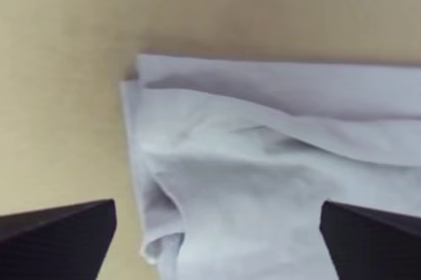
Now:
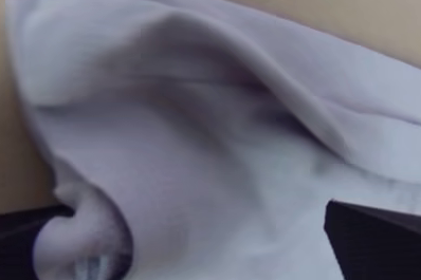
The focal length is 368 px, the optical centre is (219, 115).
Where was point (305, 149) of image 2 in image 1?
[332, 149]
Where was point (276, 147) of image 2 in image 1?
[309, 150]
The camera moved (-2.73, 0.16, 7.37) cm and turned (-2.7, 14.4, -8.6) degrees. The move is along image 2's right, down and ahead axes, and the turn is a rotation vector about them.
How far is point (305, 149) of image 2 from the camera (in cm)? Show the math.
Same point in image 1: (332, 149)
Lens distortion: too large to triangulate
Depth ≈ 15.8 cm
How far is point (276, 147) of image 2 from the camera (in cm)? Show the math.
Same point in image 1: (309, 150)
Lens distortion: small
Corrected for the turn = (309, 150) rotated by (2.7, -14.4, 8.6) degrees = (210, 138)
Parallax in x = 210 − 276 = -66 px
Pixels from centre = 210 − 219 = -9 px
Depth = (focal length × move right − pixels from centre × move ahead) / parallax = (368 × (-2.73) − (-9) × 7.37) / (-66) = (-1004.64 − (-66.33)) / (-66) = -938.31 / (-66) = 14.2 cm
